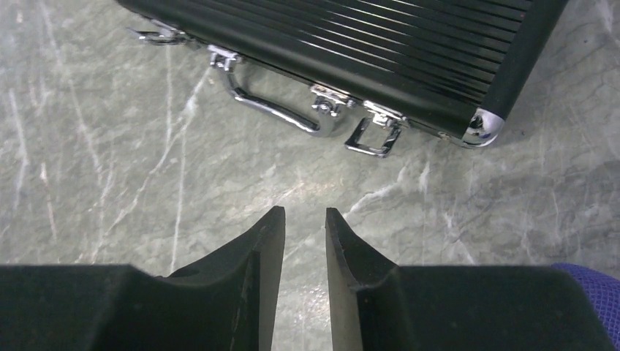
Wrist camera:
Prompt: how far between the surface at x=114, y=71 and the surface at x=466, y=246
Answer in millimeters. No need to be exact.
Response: 372 mm

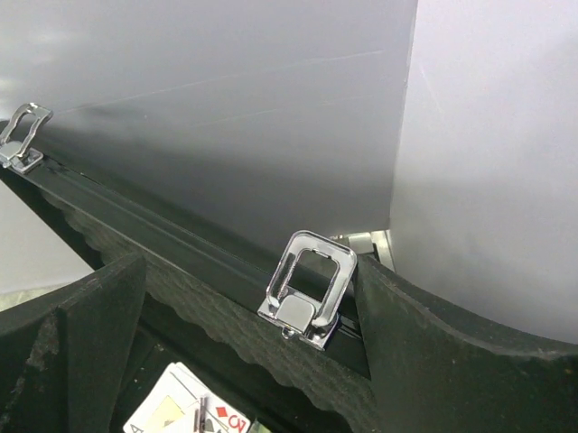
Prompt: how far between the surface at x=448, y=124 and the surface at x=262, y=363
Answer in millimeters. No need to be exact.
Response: 228 mm

